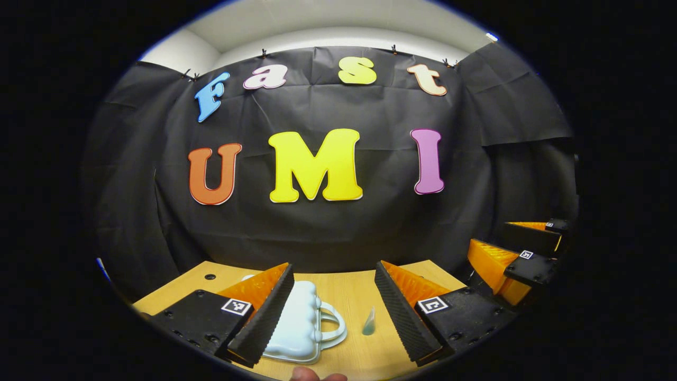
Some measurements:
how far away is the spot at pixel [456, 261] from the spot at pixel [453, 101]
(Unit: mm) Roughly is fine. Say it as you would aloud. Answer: nine hundred seventy-three millimetres
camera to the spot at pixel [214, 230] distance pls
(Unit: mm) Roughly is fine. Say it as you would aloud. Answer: five hundred sixty-eight millimetres
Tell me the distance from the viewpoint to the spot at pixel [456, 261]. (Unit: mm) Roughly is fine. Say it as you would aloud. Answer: six hundred forty-five millimetres
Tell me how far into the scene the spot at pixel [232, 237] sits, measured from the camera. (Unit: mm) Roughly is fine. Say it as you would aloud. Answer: five hundred seventy-six millimetres
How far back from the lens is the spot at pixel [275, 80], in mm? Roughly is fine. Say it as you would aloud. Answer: five hundred ninety millimetres
